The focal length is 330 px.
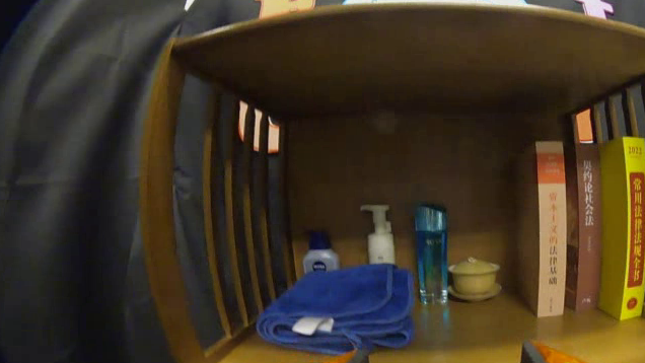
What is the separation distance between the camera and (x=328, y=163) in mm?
622

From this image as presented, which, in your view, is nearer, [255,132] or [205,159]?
[205,159]

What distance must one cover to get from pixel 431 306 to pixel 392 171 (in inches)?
10.95

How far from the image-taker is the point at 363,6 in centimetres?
25.5

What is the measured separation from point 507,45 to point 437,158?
315 mm

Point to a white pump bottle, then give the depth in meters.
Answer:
[380, 234], 0.546 meters

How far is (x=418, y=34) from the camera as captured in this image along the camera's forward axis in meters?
0.290

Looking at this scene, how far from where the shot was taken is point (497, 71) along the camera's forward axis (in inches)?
14.15

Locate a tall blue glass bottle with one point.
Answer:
[431,251]

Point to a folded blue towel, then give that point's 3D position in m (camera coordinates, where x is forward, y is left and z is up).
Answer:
(340,309), at (0.365, -0.013, -0.170)

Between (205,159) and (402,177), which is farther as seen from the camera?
(402,177)

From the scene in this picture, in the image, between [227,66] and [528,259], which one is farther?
[528,259]

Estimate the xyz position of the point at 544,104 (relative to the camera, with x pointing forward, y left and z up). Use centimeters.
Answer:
(46.8, -36.5, 16.8)

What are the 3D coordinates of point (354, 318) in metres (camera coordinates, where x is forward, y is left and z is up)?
(0.348, -0.028, -0.177)

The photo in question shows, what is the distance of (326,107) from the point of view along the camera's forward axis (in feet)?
1.849

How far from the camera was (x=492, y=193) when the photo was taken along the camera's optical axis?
1.763 feet

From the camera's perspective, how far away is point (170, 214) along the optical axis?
318 mm

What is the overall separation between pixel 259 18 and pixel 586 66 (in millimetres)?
374

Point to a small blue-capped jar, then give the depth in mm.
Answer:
(320, 253), 563 mm

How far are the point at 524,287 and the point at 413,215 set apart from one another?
242mm

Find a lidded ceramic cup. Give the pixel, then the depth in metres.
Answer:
[475, 278], 0.455 metres

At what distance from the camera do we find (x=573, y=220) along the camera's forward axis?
1.164 ft
